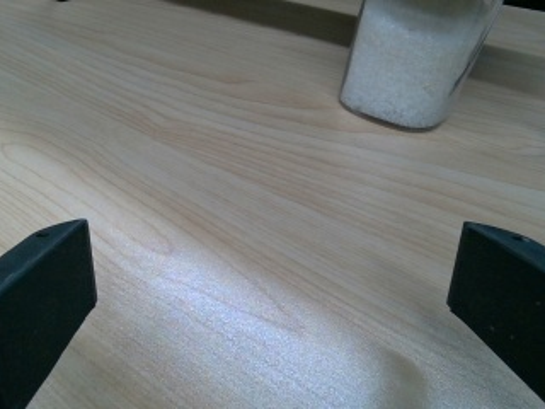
How far does the jar lie from the point of view of this shot, in inches?
10.2 in

Check whether the distance from the camera to point (205,263) is below 3 in.
nope

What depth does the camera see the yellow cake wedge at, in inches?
This photo doesn't show any yellow cake wedge.

